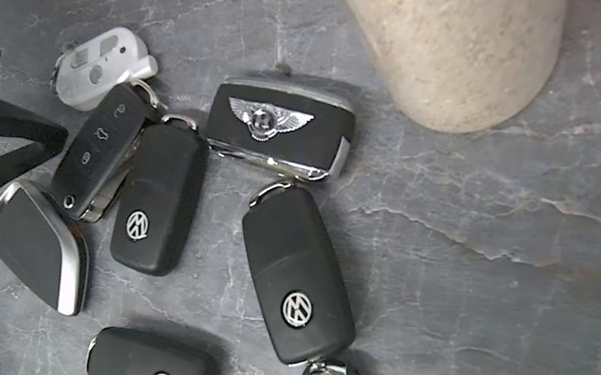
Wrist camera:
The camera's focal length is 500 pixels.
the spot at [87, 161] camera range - 24.6 cm.
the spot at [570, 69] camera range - 18.4 cm.
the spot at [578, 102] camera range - 18.0 cm.
